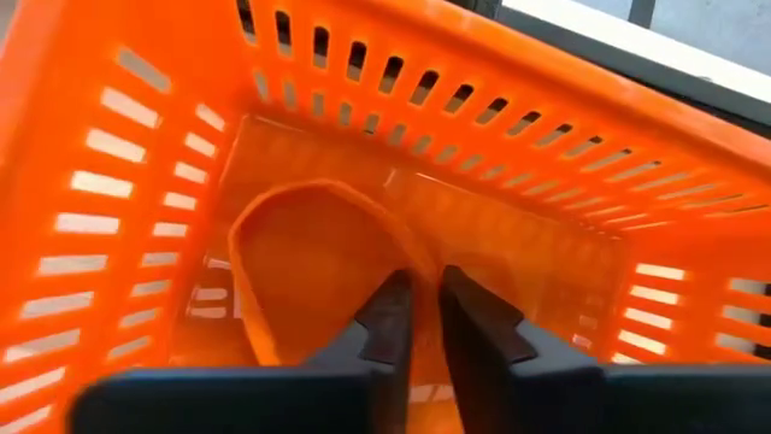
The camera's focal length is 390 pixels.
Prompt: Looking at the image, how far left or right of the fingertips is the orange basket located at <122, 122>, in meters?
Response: 0.058 m to the left

